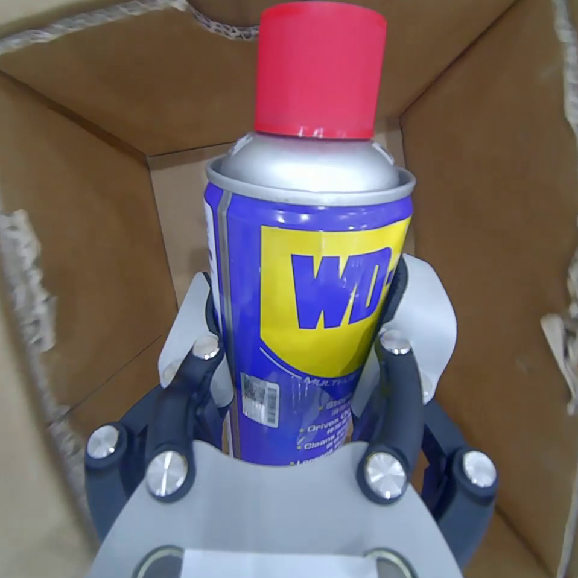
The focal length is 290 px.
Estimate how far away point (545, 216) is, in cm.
12.0
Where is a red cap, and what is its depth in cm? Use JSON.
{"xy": [321, 53], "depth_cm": 6.3}
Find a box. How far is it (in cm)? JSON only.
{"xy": [82, 104], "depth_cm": 14.2}
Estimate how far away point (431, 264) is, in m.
0.230
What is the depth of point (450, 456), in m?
0.068
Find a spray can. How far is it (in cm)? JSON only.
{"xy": [308, 207], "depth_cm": 6.6}
